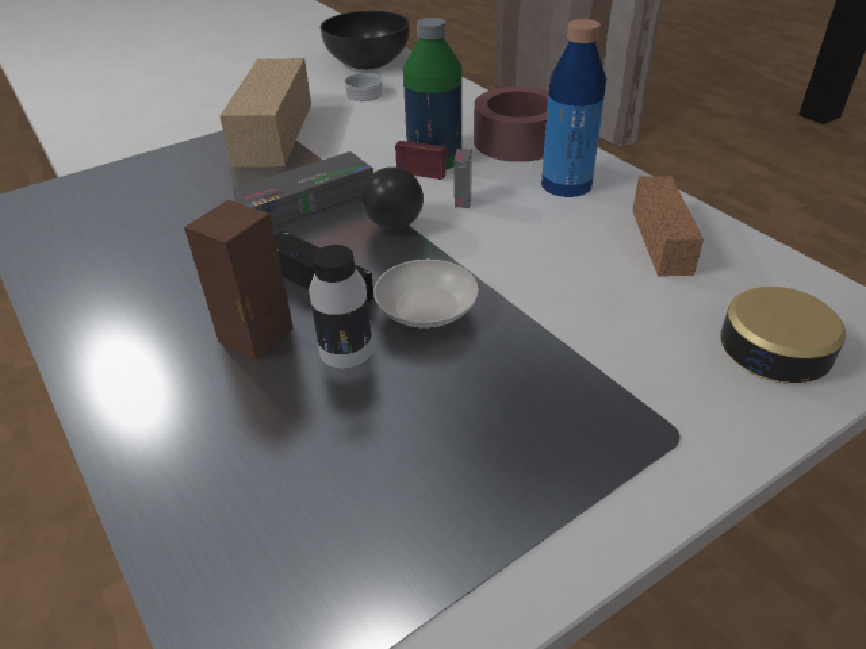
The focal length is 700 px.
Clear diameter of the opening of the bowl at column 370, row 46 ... 13 centimetres
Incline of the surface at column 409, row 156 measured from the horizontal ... 90 deg
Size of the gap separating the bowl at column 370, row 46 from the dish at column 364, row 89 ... 4 centimetres
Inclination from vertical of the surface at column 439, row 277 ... 50 deg
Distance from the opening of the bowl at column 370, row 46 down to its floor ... 5 centimetres
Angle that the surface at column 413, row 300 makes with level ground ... 0 deg
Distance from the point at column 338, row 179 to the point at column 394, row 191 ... 10 centimetres
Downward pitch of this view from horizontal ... 40 deg
